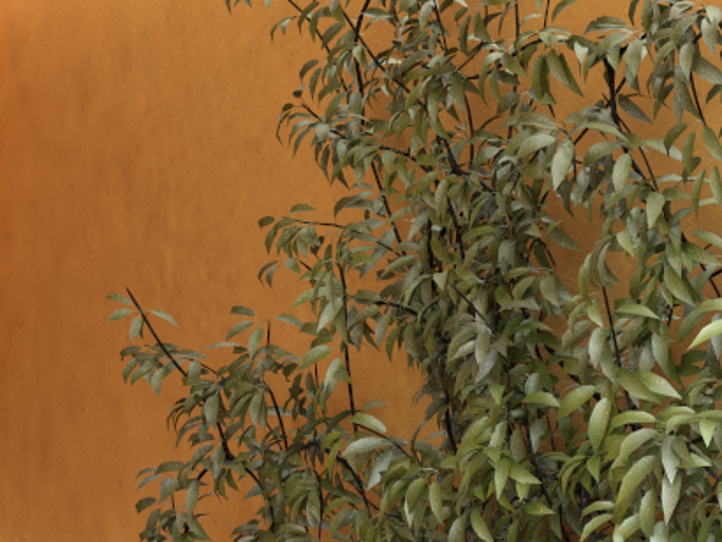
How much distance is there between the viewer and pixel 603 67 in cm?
300

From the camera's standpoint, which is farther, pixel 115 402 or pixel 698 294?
pixel 115 402

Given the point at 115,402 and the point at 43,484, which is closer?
the point at 115,402

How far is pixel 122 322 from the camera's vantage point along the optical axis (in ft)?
16.0

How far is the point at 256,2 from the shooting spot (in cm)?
413

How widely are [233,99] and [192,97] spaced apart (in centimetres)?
24

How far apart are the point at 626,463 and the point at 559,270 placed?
830 millimetres

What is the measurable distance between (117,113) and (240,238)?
892 millimetres

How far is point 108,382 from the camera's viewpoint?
4989mm

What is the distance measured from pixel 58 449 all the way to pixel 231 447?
4.09 feet

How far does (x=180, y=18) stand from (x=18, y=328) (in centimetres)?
164

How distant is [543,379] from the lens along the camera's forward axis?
2.78m

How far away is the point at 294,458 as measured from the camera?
3.21m

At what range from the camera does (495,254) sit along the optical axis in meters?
2.80

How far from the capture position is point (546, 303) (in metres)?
2.59

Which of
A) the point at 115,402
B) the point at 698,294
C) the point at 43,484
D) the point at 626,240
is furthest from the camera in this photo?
the point at 43,484

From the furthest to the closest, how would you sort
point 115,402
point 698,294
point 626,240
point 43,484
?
point 43,484
point 115,402
point 698,294
point 626,240

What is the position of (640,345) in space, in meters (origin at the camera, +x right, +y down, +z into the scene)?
(0.48, 0.13, 2.68)

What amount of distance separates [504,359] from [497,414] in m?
0.30

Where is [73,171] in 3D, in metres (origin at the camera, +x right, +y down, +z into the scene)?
(-0.96, -0.33, 5.20)

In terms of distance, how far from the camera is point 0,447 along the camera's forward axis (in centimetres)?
582

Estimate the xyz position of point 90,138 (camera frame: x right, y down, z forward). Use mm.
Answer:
(-881, -434, 5070)

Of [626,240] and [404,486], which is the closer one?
[626,240]
